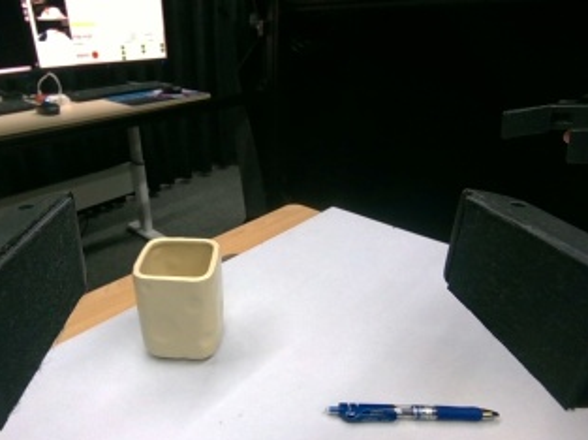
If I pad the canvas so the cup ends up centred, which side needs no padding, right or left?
Right
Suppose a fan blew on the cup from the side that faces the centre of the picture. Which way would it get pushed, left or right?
Left
